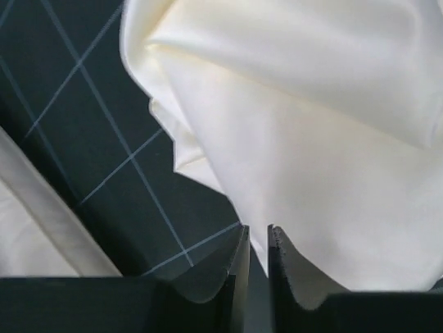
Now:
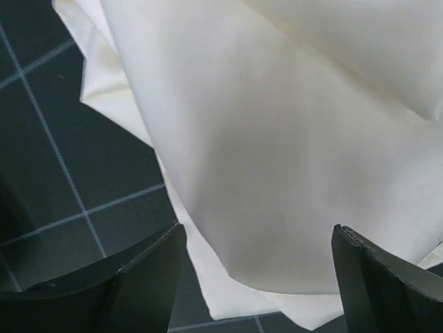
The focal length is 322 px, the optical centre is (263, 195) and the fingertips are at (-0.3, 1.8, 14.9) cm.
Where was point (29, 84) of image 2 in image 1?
[137, 163]
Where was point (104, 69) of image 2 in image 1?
[187, 146]
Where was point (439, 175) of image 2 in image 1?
out of view
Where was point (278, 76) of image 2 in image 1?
[308, 135]
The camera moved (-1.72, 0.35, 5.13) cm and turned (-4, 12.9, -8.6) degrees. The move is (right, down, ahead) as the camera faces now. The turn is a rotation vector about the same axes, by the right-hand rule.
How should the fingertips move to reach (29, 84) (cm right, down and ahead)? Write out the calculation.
In image 1: (137, 163)
Lens distortion: small
Corrected for the turn = (137, 163) rotated by (4, -12.9, 8.6) degrees = (51, 108)
Parallax in y = 108 − 84 = 24 px
Pixels from centre = 108 − 195 = -87 px
Depth = (focal length × move down − pixels from centre × move ahead) ÷ parallax = (322 × 0.35 − (-87) × 5.13) ÷ 24 = (112.7 − (-446.31)) ÷ 24 = 559.01 ÷ 24 = 23.3 cm
Right of the camera ≈ -17.2 cm
Down from the camera ≈ -8.1 cm
Offset = (right, down, depth) − fingertips = (-17.2, -8.1, 23.3) − (-0.3, 1.8, 14.9) = (-16.9, -9.9, 8.4) cm
Between the fingers? no
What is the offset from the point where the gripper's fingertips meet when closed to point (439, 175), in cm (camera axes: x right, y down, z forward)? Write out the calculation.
In image 1: out of view, so can't triangulate
Depth ≈ 15.3 cm
Right of the camera = (x − centre x) × depth ÷ focal length = (439 − 263) × 15.3 ÷ 322 = 8.4 cm
Down from the camera = (y − centre y) × depth ÷ focal length = (175 − 195) × 15.3 ÷ 322 = -1.0 cm
Offset = (right, down, depth) − fingertips = (8.4, -1.0, 15.3) − (-0.3, 1.8, 14.9) = (8.7, -2.8, 0.4) cm
Between the fingers? no
